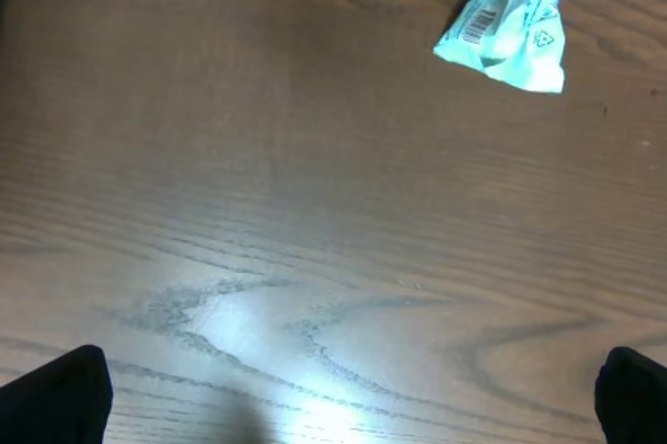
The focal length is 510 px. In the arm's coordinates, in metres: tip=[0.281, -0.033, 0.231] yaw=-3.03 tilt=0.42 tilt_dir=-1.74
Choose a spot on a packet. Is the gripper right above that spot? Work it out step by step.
Packet: pixel (502, 40)
Where the gripper would land: (307, 227)
Gap right in the image ≈ 0.110 m
Gap up in the image ≈ 0.114 m
Image right, in the arm's axes = (cos(yaw), sin(yaw)) = (cos(-3.03), sin(-3.03)) = (-0.994, -0.111)
Image up, in the arm's axes = (-sin(yaw), cos(yaw)) = (0.111, -0.994)
Move = gap right * image right + gap up * image up = 0.110 * (-0.994, -0.111) + 0.114 * (0.111, -0.994) = (-0.097, -0.126) m
Goal = tip + move = (0.281, -0.033) + (-0.097, -0.126) = (0.184, -0.159) m
Distance to move = sqrt((-0.097)^2 + (-0.126)^2) = 0.159 m
Lined up (within 0.02 m)? 0.159 >= 0.02, so no
